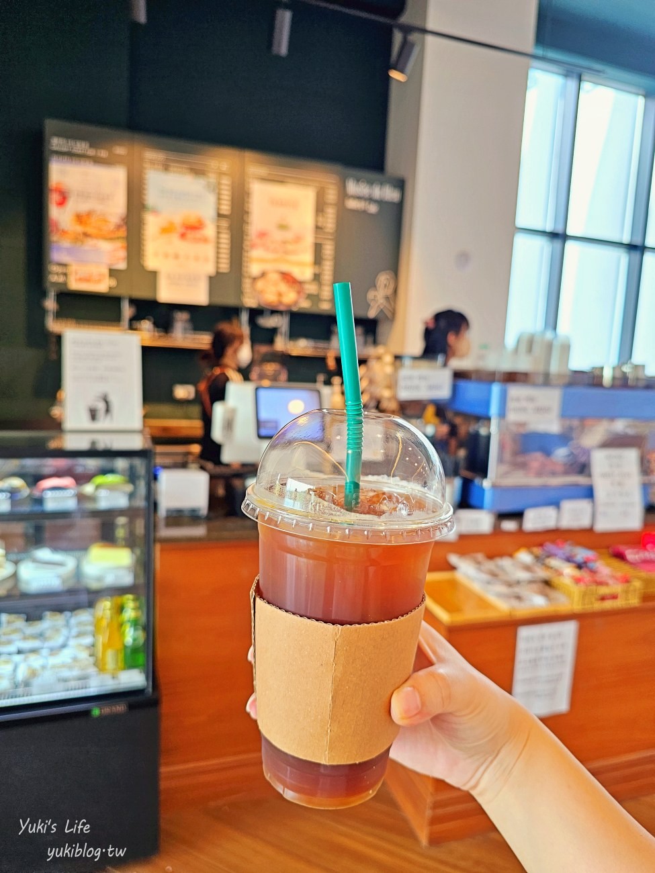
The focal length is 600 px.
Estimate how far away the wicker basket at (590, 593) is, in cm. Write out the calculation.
Edge pixels: (551, 586), (642, 589)
Real span ≈ 33.7 cm
Span in pixels = √((642 − 551)² + (589 − 586)²) = 91 px
Depth = focal length × real span ÷ span in pixels = 600 × 33.7 ÷ 91 = 222.2 cm
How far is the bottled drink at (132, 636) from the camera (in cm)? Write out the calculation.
Edge pixels: (130, 594), (135, 668)
Real span ≈ 26.6 cm
Span in pixels = √((135 − 130)² + (668 − 594)²) = 74 px
Depth = focal length × real span ÷ span in pixels = 600 × 26.6 ÷ 74 = 215.7 cm
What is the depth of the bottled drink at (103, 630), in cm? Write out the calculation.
Edge pixels: (102, 598), (102, 672)
Real span ≈ 26.8 cm
Span in pixels = 672 − 598 = 74 px
Depth = focal length × real span ÷ span in pixels = 600 × 26.8 ÷ 74 = 217.3 cm
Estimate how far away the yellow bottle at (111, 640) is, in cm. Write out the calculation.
Edge pixels: (111, 597), (110, 675)
Real span ≈ 27.5 cm
Span in pixels = √((111 − 110)² + (675 − 597)²) = 78 px
Depth = focal length × real span ÷ span in pixels = 600 × 27.5 ÷ 78 = 211.5 cm
